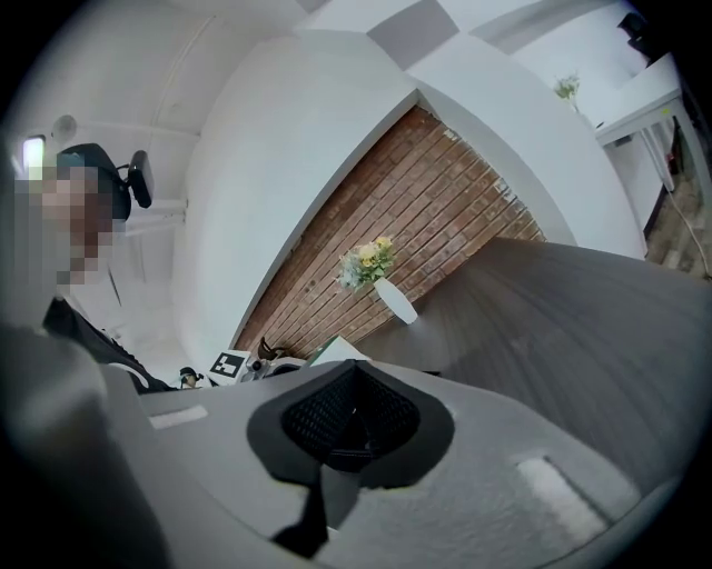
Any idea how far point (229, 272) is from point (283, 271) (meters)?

Just about 0.460 meters.

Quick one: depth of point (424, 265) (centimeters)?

It's about 72.1 centimeters away.

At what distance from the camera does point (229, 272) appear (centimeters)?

About 105.7 centimeters from the camera.

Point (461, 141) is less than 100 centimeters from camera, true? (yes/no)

Yes

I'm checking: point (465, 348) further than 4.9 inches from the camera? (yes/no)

Yes

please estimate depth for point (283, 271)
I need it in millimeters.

Depth: 1025 millimeters.

